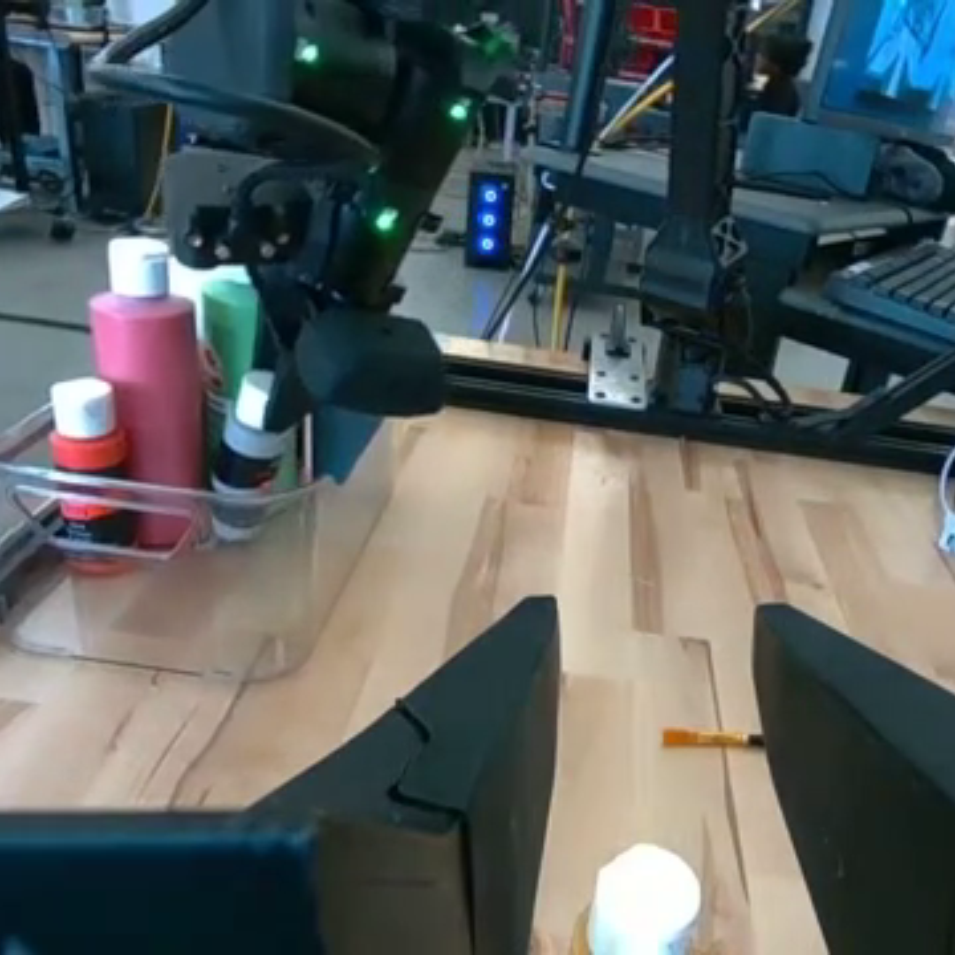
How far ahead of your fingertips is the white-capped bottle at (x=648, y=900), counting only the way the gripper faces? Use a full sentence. To be level with the white-capped bottle at (x=648, y=900), the gripper must still advance 71 millimetres.
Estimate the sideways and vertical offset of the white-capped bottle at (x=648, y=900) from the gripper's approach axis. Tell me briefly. Shift 7 millimetres right and 116 millimetres down.
